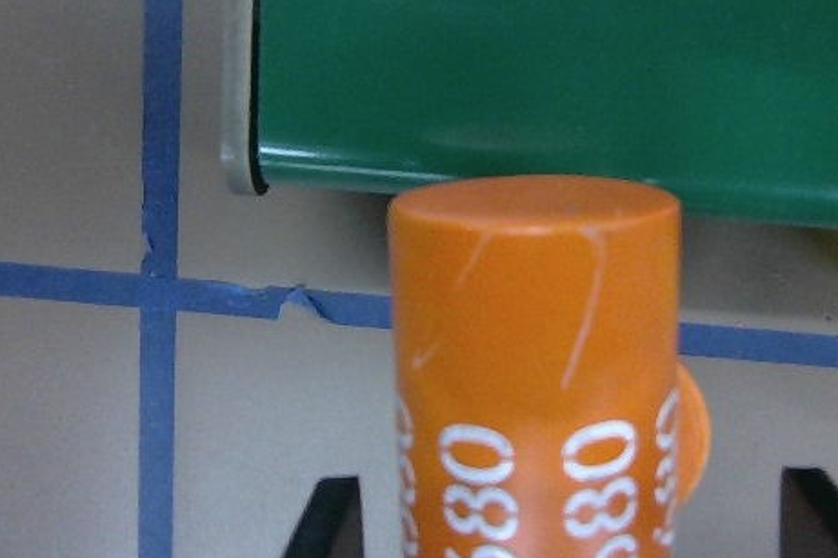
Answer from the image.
* **the orange cylinder vert. offset from the tool axis, wrist cam:** 3 cm up.
* **distance camera to the orange cylinder:** 12 cm.
